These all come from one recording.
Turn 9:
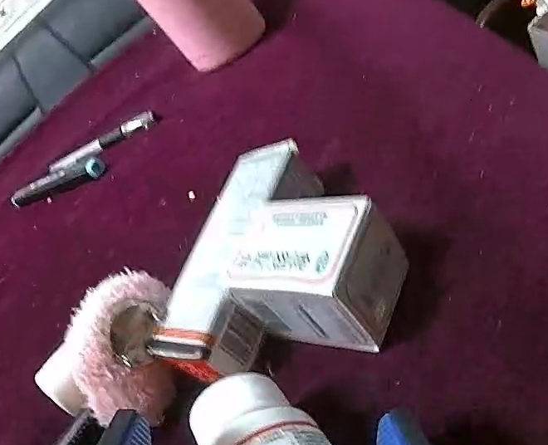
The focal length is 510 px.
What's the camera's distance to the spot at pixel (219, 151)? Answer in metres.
That's 0.290m.
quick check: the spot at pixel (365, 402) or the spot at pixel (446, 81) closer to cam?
The spot at pixel (365, 402), by the look of it.
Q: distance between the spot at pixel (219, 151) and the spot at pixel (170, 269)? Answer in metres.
About 0.080m, straight-line.
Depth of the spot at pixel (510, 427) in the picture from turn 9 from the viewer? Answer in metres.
Somewhere near 0.112m.
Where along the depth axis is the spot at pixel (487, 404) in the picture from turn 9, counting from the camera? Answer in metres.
Roughly 0.119m.
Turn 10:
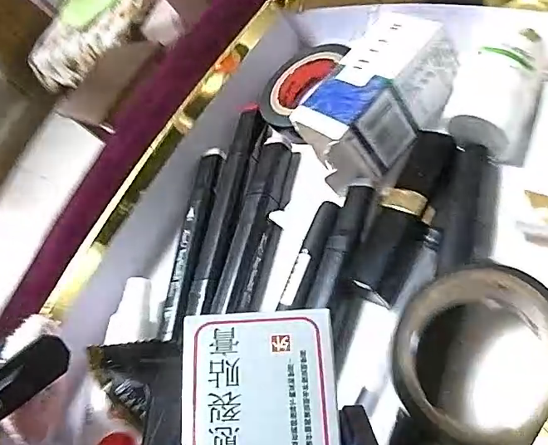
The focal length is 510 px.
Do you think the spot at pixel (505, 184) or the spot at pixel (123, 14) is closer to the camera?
It looks like the spot at pixel (505, 184) is nearer.
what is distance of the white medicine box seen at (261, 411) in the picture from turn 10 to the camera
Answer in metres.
Looks like 0.101m.
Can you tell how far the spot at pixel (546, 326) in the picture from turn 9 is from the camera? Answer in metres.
Roughly 0.123m.
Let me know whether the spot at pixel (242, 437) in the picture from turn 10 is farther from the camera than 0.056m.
Yes
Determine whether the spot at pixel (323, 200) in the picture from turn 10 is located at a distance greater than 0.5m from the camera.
No
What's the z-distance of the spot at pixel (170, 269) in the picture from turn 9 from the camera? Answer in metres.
The depth is 0.242m.
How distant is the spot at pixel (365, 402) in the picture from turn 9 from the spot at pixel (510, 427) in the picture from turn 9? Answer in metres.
About 0.044m.
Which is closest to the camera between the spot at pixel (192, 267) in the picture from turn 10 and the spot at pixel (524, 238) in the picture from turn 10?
The spot at pixel (524, 238) in the picture from turn 10 is in front.
